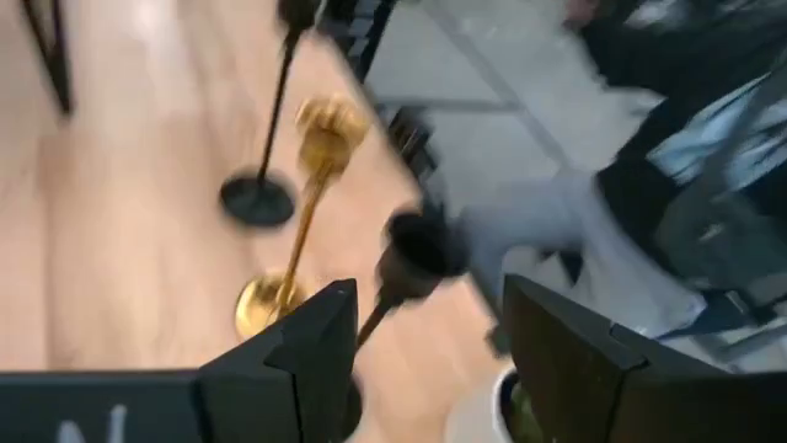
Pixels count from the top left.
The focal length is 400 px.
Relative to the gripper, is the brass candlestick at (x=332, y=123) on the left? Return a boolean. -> True
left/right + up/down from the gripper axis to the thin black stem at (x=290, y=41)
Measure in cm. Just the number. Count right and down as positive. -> (-7.8, -7.9)
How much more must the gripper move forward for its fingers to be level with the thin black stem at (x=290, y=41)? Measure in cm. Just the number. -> 17.8
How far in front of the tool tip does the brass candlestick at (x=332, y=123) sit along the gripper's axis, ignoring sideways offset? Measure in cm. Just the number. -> 8.7
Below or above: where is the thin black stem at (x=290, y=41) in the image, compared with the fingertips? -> Above
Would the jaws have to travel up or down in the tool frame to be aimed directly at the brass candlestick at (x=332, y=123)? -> up
